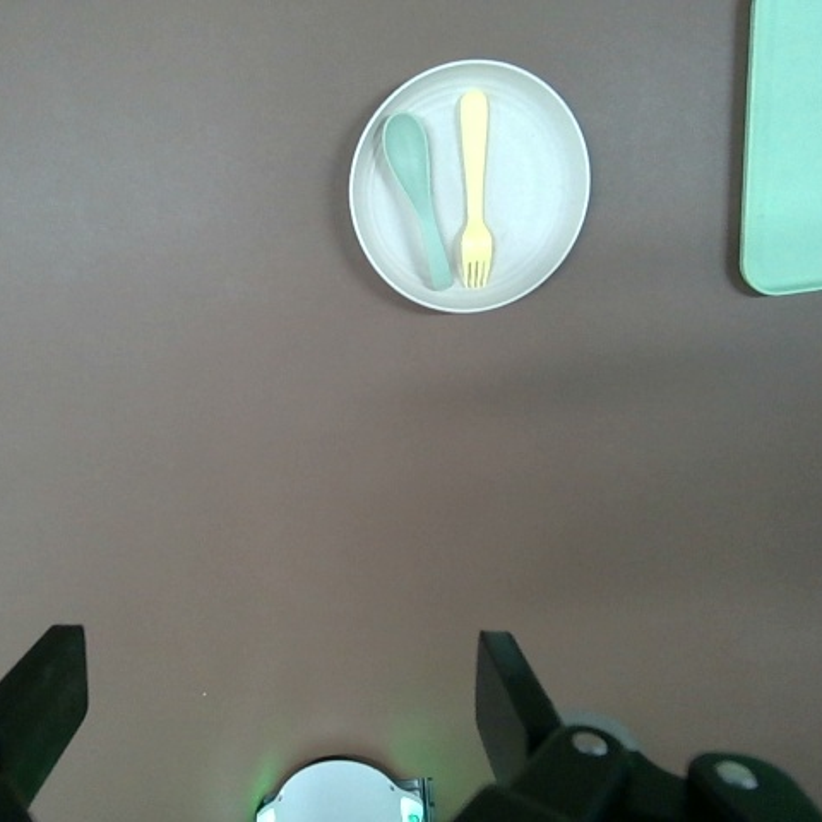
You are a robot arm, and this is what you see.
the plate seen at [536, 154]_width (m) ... 0.205
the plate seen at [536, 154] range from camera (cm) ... 55.9
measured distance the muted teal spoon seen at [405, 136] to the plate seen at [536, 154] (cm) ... 11.4
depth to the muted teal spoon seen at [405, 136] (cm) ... 54.8
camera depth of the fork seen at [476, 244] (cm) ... 57.1
